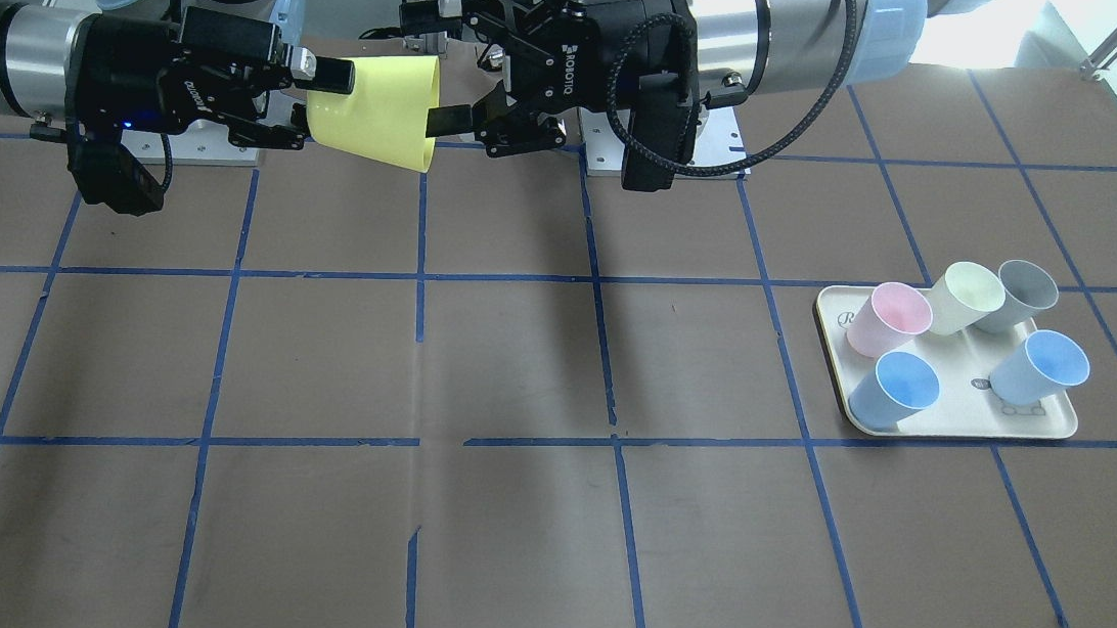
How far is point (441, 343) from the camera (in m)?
0.92
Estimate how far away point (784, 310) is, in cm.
96.8
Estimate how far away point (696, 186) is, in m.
1.08
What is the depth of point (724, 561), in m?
0.80
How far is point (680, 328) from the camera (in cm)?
94.6
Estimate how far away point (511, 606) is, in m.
0.76
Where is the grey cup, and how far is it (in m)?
(1028, 292), 0.933 m
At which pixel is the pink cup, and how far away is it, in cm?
(892, 312), 92.3 cm
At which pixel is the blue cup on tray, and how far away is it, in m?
(1046, 362), 0.893 m
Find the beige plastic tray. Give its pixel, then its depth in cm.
(964, 403), 90.5 cm
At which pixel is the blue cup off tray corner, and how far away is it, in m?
(900, 384), 0.877 m
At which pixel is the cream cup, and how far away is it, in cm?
(967, 292), 93.8 cm
